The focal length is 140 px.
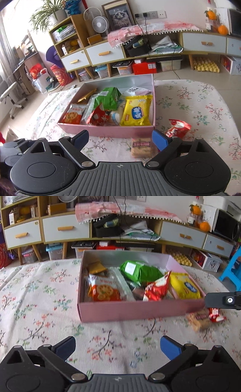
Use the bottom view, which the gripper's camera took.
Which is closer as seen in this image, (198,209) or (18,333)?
(18,333)

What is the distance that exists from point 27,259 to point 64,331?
114.7 centimetres

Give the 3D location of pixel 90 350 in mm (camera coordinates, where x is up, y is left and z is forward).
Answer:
(-80, 43, 178)

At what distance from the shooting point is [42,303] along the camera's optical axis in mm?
237

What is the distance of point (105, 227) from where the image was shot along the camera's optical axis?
89.0 cm

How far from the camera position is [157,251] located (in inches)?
48.89

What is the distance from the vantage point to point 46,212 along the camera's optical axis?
798 mm

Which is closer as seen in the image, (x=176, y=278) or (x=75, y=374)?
(x=75, y=374)

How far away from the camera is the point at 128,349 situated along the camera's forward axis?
0.19 m

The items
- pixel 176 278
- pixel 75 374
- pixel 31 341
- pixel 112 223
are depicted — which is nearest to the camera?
pixel 75 374

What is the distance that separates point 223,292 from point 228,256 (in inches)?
62.57

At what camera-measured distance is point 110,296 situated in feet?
0.69

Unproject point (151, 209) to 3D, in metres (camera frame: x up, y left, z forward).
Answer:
(0.678, -0.249, 0.905)

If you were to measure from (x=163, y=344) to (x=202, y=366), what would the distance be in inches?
2.58

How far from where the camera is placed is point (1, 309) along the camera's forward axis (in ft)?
0.69

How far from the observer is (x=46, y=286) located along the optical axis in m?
0.28

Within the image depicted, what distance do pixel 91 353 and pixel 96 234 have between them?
935 mm

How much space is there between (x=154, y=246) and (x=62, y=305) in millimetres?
1007

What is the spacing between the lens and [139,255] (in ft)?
1.20

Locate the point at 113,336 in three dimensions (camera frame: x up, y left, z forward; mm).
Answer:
(-65, 11, 202)

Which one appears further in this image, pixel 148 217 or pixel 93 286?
pixel 148 217

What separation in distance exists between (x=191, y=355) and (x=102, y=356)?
13.1cm

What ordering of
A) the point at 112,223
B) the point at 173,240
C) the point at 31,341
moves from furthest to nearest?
the point at 173,240, the point at 112,223, the point at 31,341
